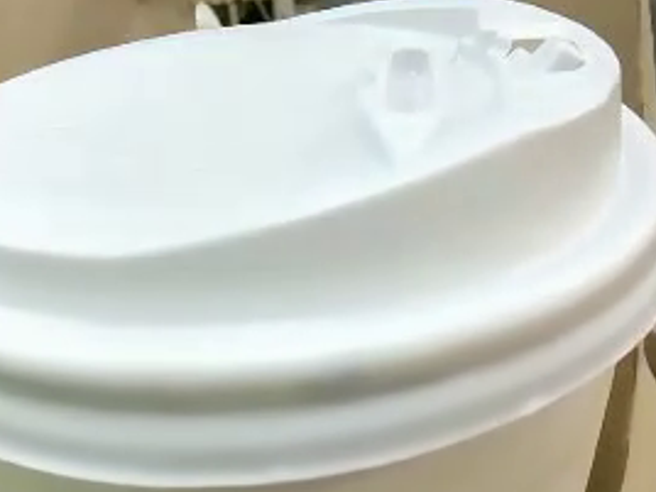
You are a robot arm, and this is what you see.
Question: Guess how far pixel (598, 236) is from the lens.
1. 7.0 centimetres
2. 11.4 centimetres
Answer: 1.

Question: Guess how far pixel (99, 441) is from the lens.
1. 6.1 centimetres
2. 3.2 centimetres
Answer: 1.

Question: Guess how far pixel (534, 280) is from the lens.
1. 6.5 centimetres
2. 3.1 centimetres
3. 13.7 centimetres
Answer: 1.

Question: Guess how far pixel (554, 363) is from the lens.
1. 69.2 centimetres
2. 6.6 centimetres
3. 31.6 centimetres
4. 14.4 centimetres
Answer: 2.

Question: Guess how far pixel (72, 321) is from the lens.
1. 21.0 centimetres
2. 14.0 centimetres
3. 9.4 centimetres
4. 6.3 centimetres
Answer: 4.

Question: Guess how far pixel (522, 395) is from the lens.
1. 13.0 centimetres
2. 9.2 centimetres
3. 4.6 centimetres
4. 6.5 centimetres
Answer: 4.

